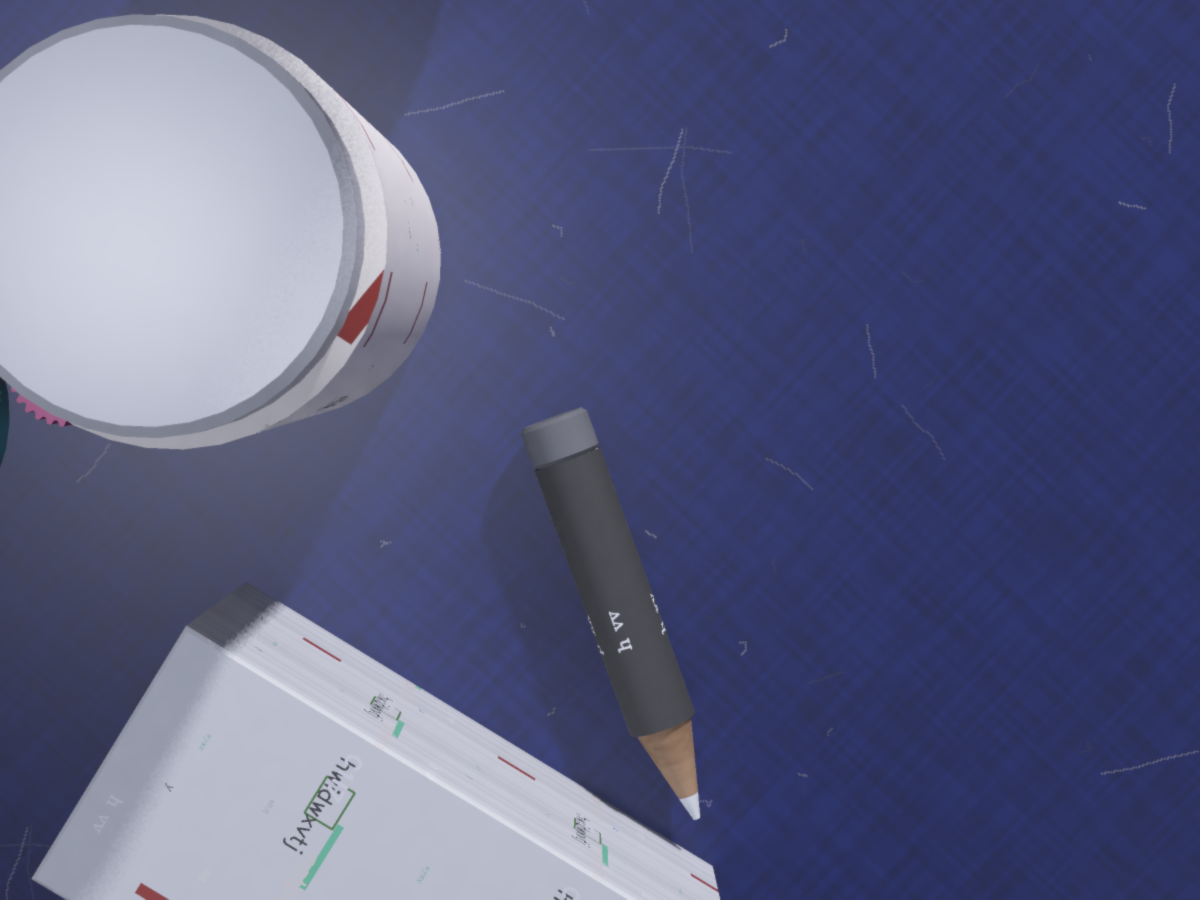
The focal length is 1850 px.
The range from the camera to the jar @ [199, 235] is 302 mm.
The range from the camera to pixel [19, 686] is 449 mm.
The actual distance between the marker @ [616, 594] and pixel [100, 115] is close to 180 mm.
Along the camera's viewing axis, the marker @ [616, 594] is 432 mm out.
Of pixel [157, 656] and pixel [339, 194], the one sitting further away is pixel [157, 656].
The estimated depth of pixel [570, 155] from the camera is 441 mm.
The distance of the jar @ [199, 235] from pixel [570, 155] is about 156 mm.
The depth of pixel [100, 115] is 300 mm.
